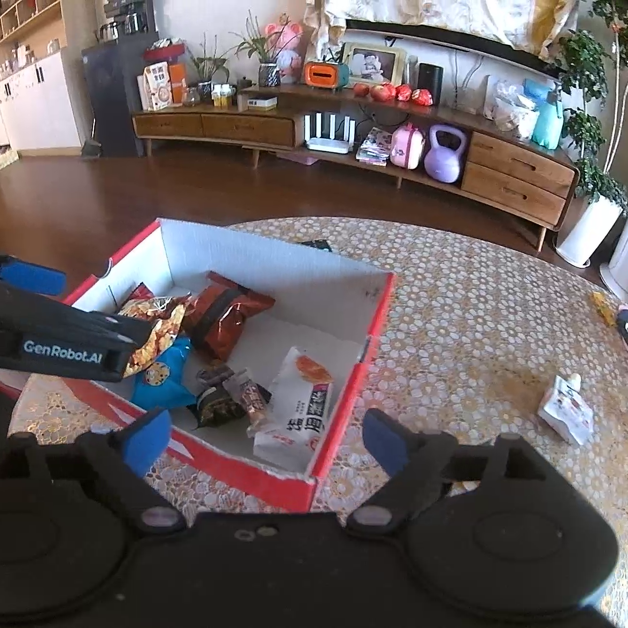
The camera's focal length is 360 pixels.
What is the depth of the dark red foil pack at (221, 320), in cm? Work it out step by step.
Actual size ≈ 8.5 cm
Edge pixels: (202, 353), (242, 286)
Size in the image = √((242 − 202)² + (353 − 286)²) = 78 px
Distance = focal length × actual size ÷ size in the image = 360 × 8.5 ÷ 78 = 39.2 cm
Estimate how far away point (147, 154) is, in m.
2.16
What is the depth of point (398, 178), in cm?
164.8
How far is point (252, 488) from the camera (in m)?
0.26
